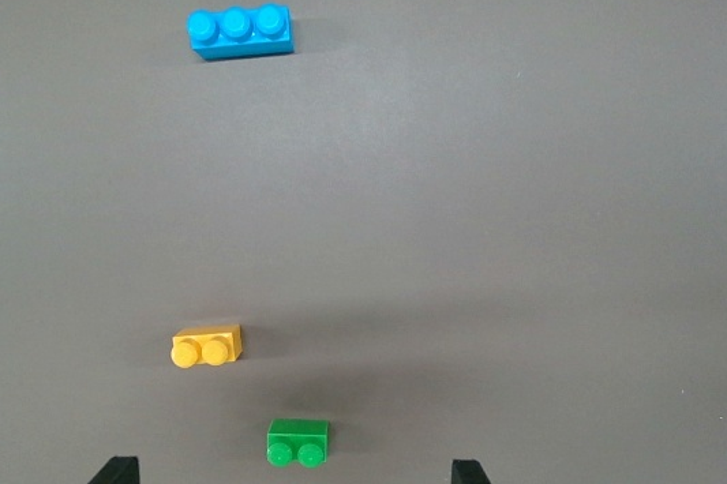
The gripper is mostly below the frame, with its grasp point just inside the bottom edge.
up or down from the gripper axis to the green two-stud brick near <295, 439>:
Down.
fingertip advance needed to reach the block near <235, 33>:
0.346 metres.
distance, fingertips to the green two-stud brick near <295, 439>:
0.402 metres.
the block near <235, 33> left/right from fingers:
0.079 metres left.
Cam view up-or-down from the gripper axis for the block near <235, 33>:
Up.
